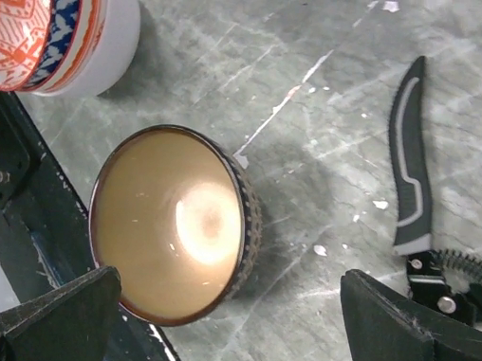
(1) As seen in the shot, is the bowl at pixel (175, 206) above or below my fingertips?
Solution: above
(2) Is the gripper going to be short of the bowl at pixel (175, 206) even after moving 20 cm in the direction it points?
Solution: nope
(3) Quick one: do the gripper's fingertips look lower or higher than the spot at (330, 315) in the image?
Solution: higher
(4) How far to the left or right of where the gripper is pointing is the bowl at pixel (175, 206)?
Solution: 4.3 cm left
